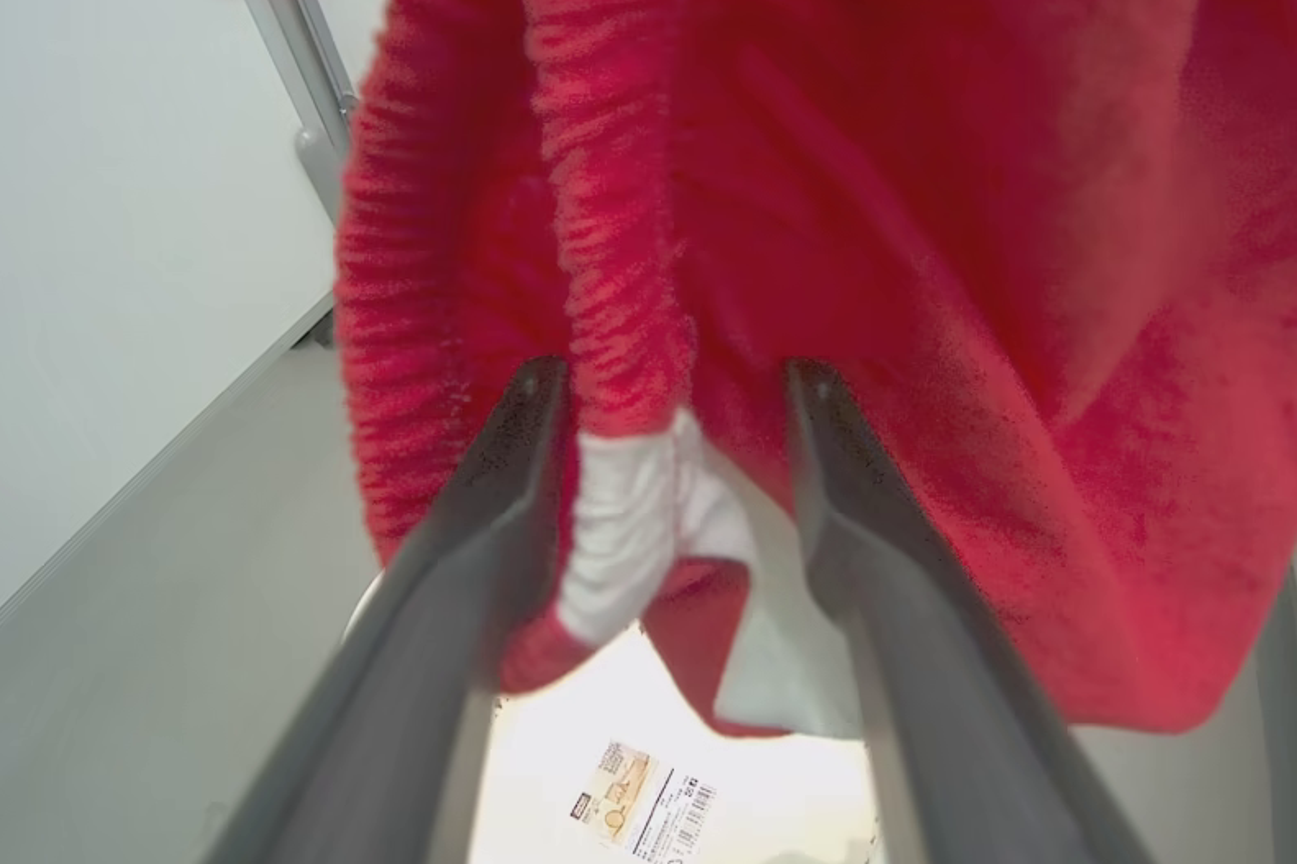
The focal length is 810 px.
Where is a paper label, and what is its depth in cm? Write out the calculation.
Location: (643, 802)
Opposite edges: (587, 782), (699, 832)
Span in pixels = sqrt((699 - 587)^2 + (832 - 782)^2) = 123 px
True span ≈ 7.6 cm
Depth = focal length * true span / span in pixels = 810 * 7.6 / 123 = 50.0 cm
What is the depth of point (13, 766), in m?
0.592
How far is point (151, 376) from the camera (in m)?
0.702
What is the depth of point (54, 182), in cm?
61.3
